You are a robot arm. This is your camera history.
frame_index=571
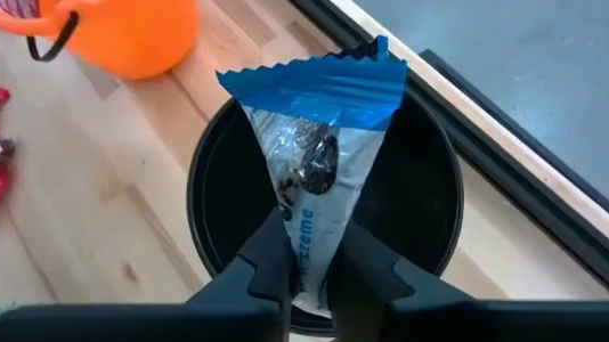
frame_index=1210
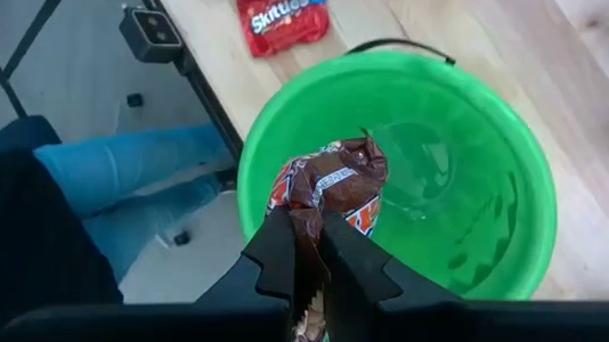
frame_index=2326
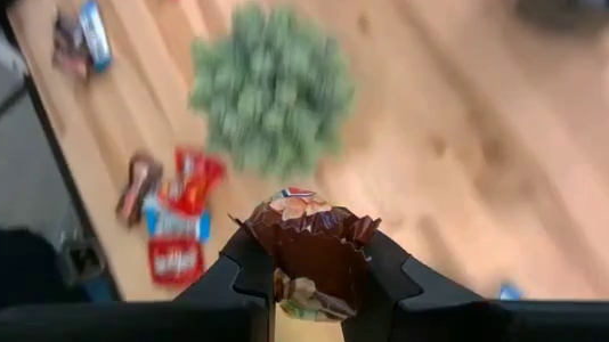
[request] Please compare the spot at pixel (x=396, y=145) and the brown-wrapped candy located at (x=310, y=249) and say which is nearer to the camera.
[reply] brown-wrapped candy located at (x=310, y=249)
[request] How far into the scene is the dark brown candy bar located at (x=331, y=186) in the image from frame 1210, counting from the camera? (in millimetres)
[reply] 115
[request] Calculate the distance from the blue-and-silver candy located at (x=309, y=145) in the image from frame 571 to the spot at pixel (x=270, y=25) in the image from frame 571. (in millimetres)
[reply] 321
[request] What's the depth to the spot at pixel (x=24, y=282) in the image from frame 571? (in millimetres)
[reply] 328
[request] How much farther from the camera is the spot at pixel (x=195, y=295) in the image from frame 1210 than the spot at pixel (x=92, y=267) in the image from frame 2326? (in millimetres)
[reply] 1200
